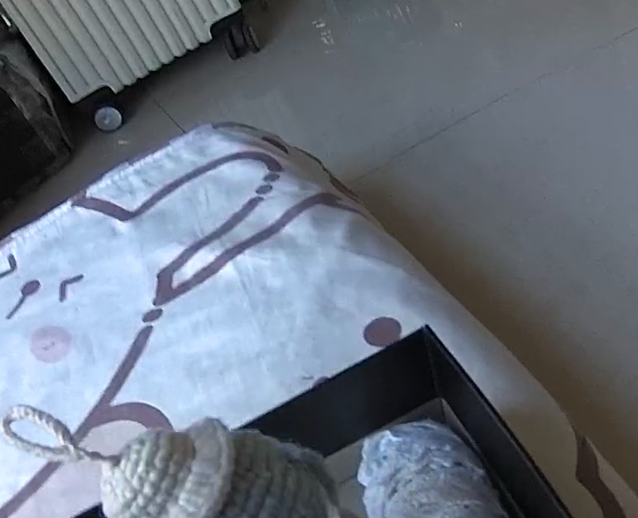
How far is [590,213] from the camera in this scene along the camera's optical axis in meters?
0.55

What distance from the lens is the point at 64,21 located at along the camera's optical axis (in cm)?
90.2

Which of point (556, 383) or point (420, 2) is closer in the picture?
point (556, 383)

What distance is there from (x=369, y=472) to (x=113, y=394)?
0.584 feet

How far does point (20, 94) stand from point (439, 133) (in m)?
0.65

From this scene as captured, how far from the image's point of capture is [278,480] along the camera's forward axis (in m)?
0.12

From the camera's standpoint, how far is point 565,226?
55.1 centimetres

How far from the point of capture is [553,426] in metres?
0.26

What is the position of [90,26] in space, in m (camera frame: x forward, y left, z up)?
(0.925, 0.357, 0.402)

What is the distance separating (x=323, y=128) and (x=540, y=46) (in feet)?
1.09

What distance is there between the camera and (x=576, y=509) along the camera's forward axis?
0.22 m

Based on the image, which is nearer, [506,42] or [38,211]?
[506,42]

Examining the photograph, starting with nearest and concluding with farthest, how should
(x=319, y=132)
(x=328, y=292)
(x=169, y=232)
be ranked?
(x=328, y=292) → (x=169, y=232) → (x=319, y=132)

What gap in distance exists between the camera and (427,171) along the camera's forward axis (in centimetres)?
66.2

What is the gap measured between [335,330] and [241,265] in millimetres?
87

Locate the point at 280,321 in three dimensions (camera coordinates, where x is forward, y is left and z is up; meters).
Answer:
(0.332, 0.021, -0.034)

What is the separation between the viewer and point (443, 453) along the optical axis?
8.17 inches

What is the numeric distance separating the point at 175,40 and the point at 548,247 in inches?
28.87

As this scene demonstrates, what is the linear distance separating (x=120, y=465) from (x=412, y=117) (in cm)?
68.4

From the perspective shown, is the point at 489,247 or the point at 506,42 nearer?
the point at 489,247

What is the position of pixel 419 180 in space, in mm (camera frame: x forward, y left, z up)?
(657, -109, 86)

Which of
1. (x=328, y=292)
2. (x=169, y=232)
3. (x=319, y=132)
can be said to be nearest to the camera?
(x=328, y=292)

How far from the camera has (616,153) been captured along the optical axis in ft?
1.97
